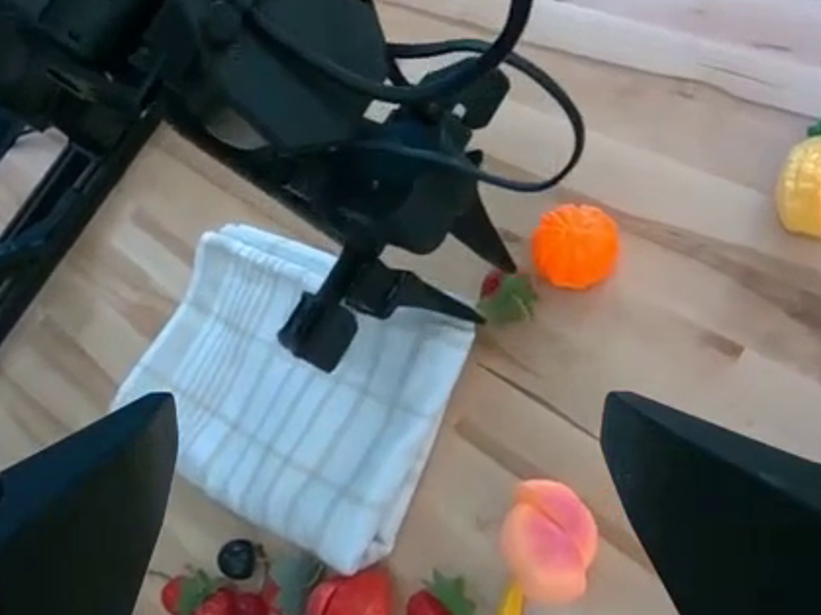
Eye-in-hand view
which one is more distant the peach at pixel (549, 537) or the cloth at pixel (304, 439) cloth
Planning a pinch grasp on the peach at pixel (549, 537): how wide is it in centimeters? No need to be exact. 5
